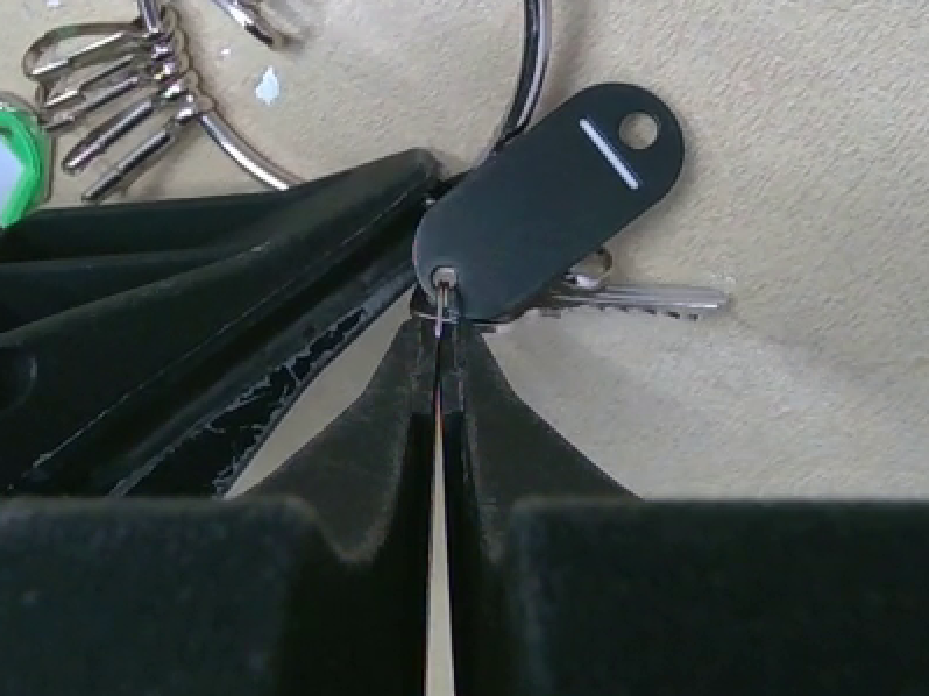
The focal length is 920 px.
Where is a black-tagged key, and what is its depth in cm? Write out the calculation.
Pixel: (604, 157)
Edge pixels: (506, 147), (589, 253)
Apparent span = sqrt((589 - 506)**2 + (253 - 147)**2) = 135 px
True span ~ 2.2 cm
Distance from the camera = focal length * true span / apparent span = 920 * 2.2 / 135 = 15.0 cm
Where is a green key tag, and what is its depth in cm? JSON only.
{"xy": [3, 152], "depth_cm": 21.1}
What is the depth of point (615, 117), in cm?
14.6
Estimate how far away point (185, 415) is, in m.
0.13
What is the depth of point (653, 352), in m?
0.17
